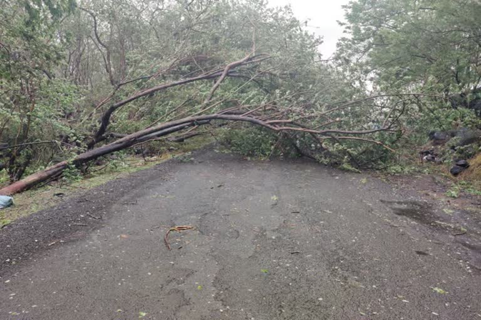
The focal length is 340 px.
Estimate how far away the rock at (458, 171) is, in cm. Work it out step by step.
Edge pixels: (451, 174), (463, 167)
True size ≈ 28.8 cm
Size in the image = √((463 − 451)² + (174 − 167)²) = 14 px
Distance from the camera = focal length × true size / size in the image = 340 × 28.8 / 14 = 699.4 cm
